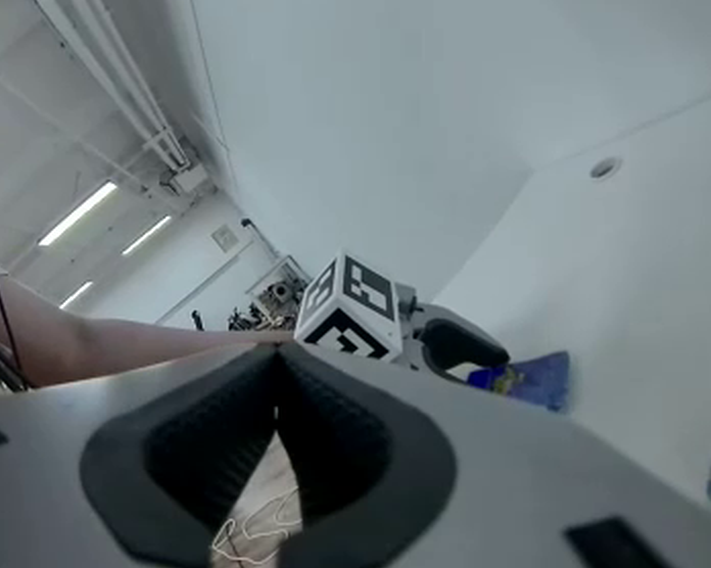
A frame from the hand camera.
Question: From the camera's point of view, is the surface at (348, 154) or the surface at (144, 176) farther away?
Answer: The surface at (144, 176) lies farther out.

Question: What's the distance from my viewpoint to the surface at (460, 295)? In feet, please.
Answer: It's about 1.8ft away.

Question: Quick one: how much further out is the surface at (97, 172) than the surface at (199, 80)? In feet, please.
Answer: Around 4.7ft, I think.

